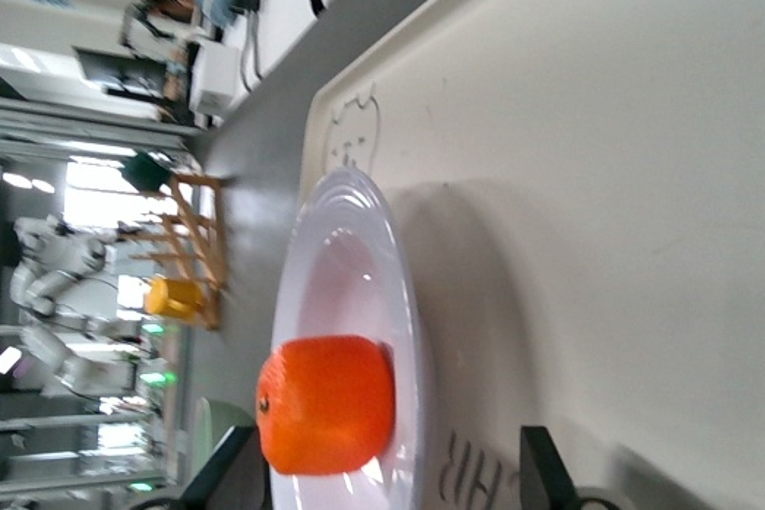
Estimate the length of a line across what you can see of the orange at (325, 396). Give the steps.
Actual span ≈ 6.3 cm
Edge pixels: (325, 336), (325, 474)
Apparent span = 474 - 336 = 138 px
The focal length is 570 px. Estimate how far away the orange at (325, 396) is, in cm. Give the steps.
Depth = focal length * actual span / apparent span = 570 * 6.3 / 138 = 26.0 cm
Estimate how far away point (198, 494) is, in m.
0.119
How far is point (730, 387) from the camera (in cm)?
12.0
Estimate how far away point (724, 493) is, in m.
0.120
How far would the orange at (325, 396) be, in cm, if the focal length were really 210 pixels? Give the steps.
Depth = focal length * actual span / apparent span = 210 * 6.3 / 138 = 9.6 cm
